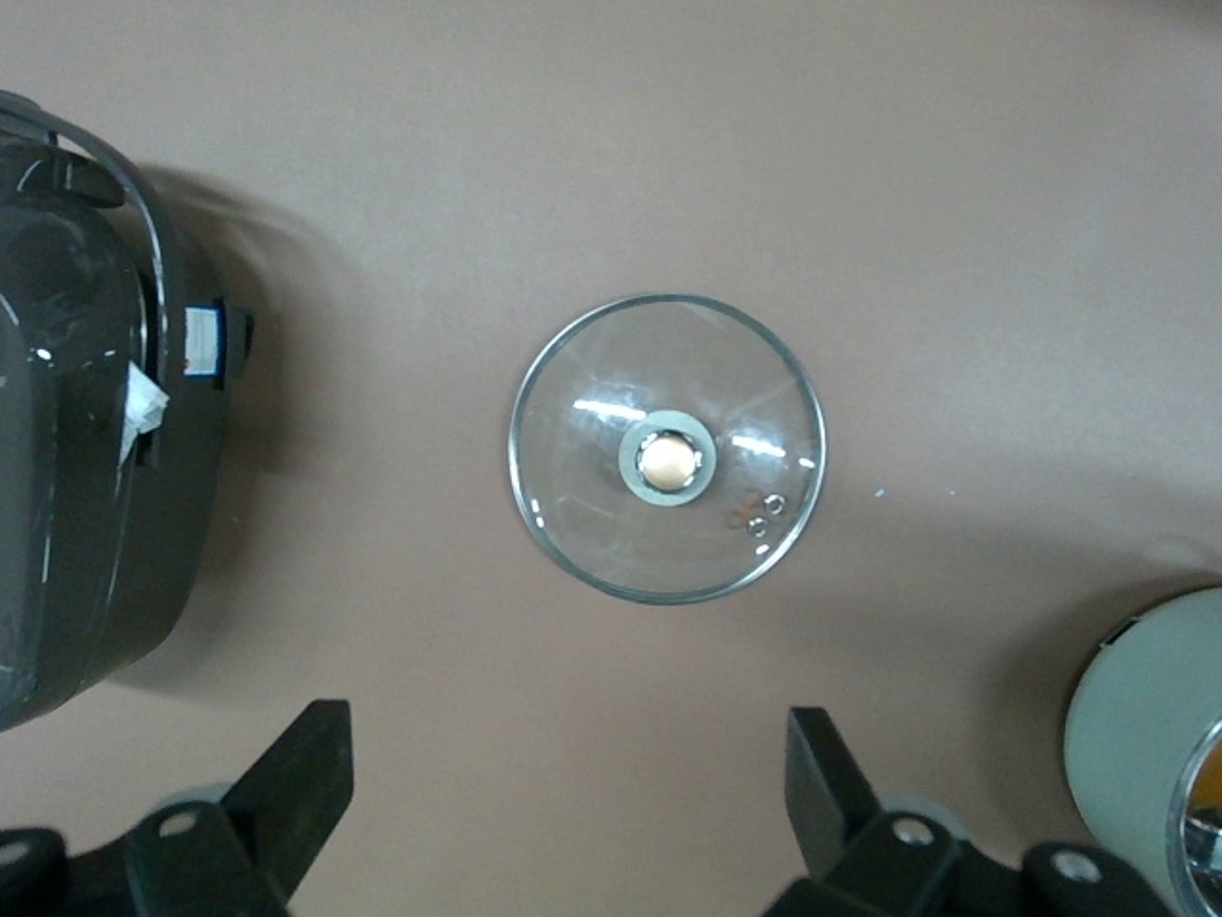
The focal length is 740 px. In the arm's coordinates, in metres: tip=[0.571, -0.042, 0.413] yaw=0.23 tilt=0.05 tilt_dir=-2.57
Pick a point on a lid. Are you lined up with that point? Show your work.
Lid: at (669, 447)
Spot straight below the gripper: (627, 491)
Gap right in the picture ≈ 0.031 m
Gap up in the picture ≈ 0.038 m
Picture right, in the arm's axes = (cos(yaw), sin(yaw)) = (cos(0.23), sin(0.23)) = (0.974, 0.228)
Picture up, in the arm's axes = (-sin(yaw), cos(yaw)) = (-0.228, 0.974)
Move = gap right × picture right + gap up × picture up = 0.031 × (0.974, 0.228) + 0.038 × (-0.228, 0.974) = (0.022, 0.044) m
Goal = tip + move = (0.571, -0.042) + (0.022, 0.044) = (0.593, 0.002) m
Distance to move = √(0.022² + 0.044²) = 0.049 m
Lined up (within 0.02 m)? 0.049 ≥ 0.02, so no
